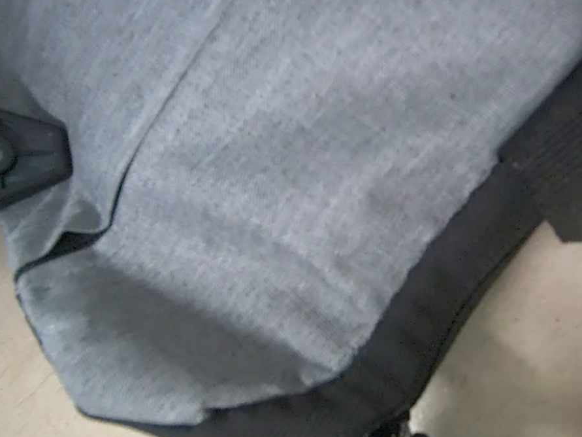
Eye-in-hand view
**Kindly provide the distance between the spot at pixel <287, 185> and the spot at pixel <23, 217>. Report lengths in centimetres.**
8.8 centimetres

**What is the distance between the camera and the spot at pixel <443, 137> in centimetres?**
8.6 centimetres

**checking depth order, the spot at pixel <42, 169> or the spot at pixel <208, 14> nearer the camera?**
The spot at pixel <208, 14>

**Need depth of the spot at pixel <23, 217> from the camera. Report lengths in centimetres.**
14.9 centimetres

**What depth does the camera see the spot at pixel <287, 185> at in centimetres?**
10.1 centimetres

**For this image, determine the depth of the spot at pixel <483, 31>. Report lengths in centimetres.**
7.8 centimetres

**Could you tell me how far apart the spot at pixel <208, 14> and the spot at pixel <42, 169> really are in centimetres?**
6.4 centimetres

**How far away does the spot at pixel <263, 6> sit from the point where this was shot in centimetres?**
10.4 centimetres

